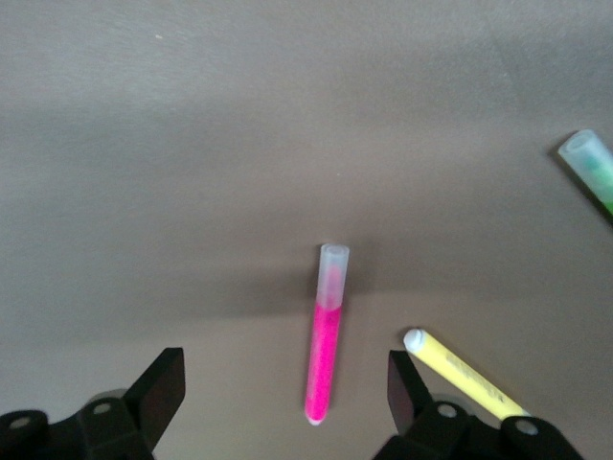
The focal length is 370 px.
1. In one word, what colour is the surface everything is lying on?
Grey
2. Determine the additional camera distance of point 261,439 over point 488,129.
around 0.103 m
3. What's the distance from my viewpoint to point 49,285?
around 0.239 m
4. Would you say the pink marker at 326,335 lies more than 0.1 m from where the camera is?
yes
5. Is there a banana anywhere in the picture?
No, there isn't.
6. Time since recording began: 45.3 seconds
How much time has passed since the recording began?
45.3 seconds have passed since the recording began.
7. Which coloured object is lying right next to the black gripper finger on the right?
The yellow marker
